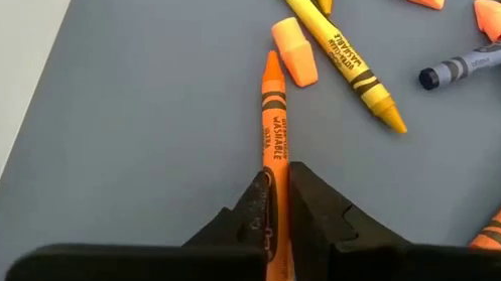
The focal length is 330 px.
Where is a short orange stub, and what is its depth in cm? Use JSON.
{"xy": [295, 50], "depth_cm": 10.9}
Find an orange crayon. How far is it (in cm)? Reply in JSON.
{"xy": [274, 131], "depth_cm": 10.2}
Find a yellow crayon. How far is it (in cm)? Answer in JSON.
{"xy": [331, 39], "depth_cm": 11.2}
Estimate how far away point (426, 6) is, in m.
0.121
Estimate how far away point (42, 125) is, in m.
0.105
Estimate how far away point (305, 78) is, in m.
0.109
